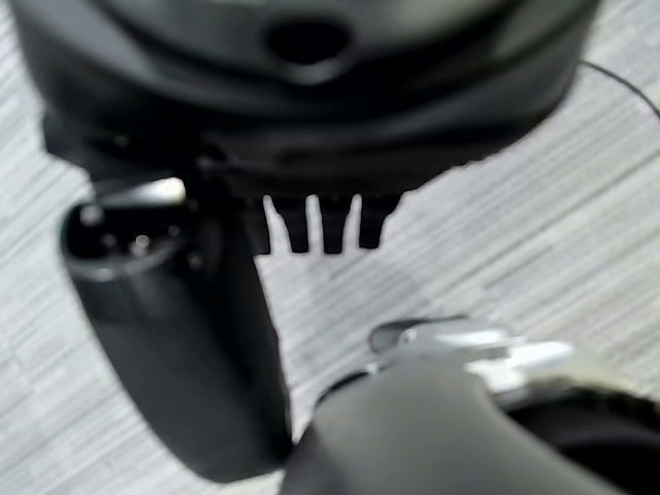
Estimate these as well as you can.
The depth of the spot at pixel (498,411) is 8.3 centimetres.
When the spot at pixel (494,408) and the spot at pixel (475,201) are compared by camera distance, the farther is the spot at pixel (475,201).
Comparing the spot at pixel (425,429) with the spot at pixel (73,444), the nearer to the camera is the spot at pixel (425,429).
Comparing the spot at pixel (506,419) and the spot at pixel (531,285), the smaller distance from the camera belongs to the spot at pixel (506,419).
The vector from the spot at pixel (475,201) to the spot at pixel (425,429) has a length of 55.1 centimetres.
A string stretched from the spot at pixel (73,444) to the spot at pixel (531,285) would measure 95.2 centimetres.
